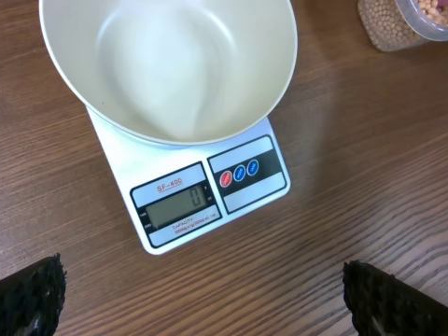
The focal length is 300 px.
Relative to my gripper, is the white scale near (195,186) on the left or the right?
Answer: left
The white scale: still ahead of the fingertips after they advance 10 inches in the direction they face? Return a boolean.
Answer: false
